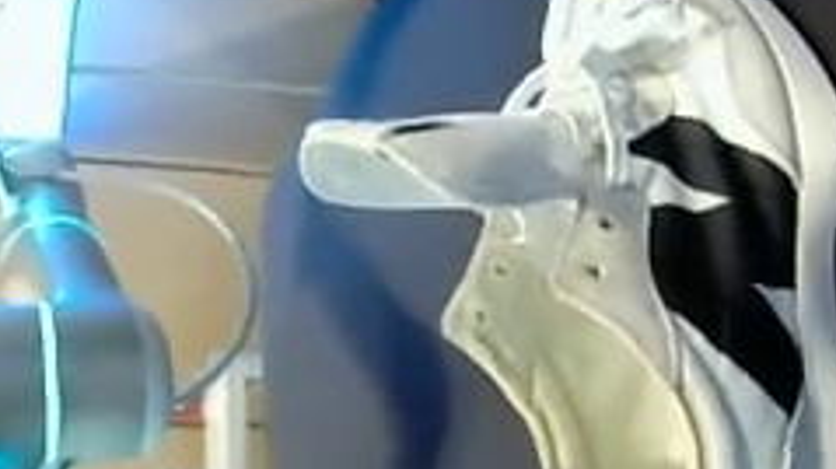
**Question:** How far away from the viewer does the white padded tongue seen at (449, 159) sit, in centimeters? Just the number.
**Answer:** 18.5

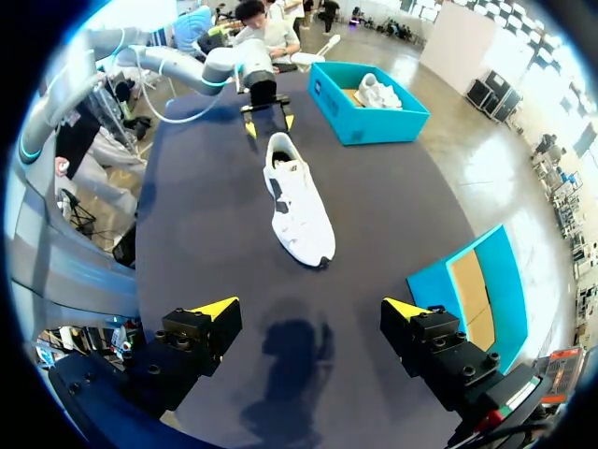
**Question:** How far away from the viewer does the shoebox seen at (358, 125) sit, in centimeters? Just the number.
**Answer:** 47.7

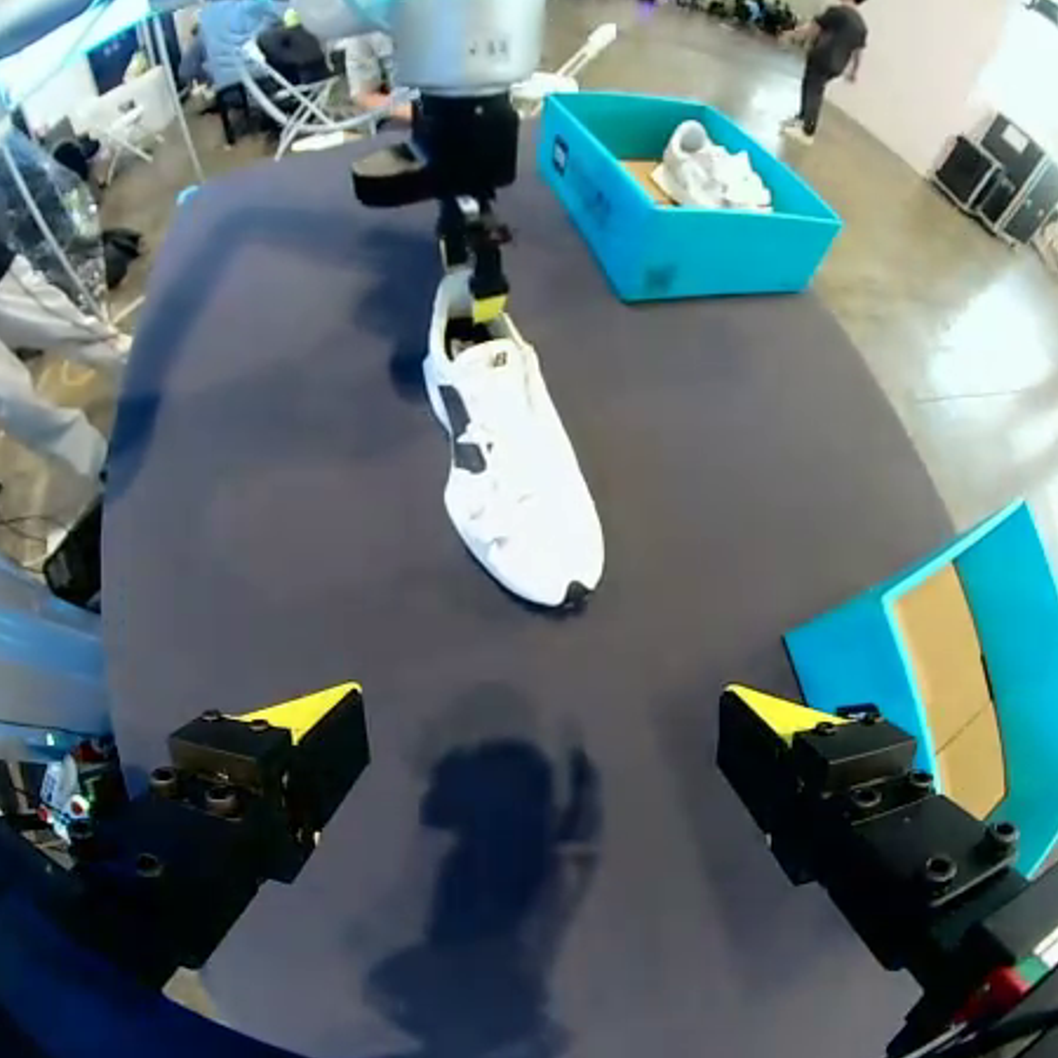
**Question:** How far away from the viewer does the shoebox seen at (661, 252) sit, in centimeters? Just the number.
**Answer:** 47.7

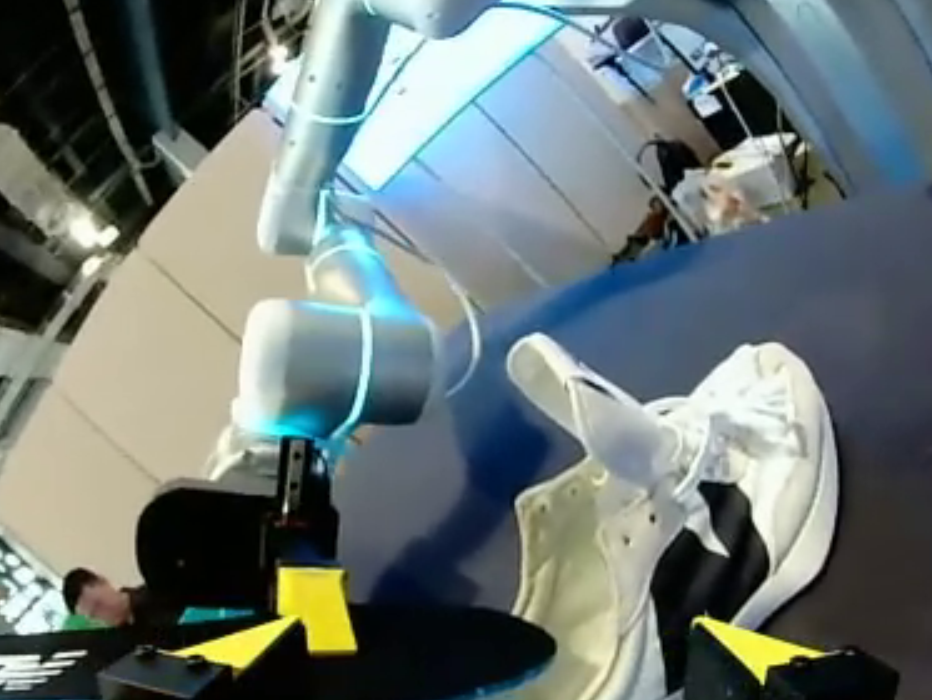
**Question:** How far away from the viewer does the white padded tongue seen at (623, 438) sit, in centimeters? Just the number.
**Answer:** 19.6

